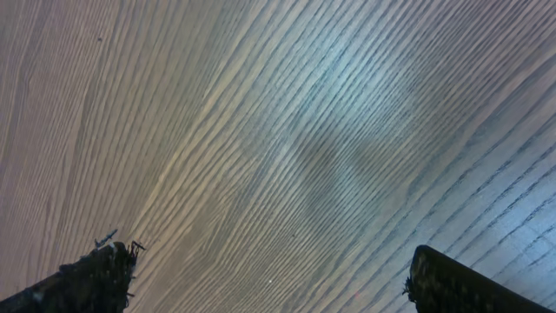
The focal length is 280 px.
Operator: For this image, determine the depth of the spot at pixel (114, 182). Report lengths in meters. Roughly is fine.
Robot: That's 0.30 m.
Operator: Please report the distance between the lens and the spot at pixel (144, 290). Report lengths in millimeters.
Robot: Looks like 315 mm.
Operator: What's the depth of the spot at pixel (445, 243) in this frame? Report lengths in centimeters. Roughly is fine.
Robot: It's roughly 19 cm from the lens.
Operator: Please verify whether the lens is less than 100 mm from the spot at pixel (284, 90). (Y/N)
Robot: N.
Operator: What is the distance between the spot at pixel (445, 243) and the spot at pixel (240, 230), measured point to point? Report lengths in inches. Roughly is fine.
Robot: I'd say 6 in.
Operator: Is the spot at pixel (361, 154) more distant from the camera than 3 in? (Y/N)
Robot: Y.
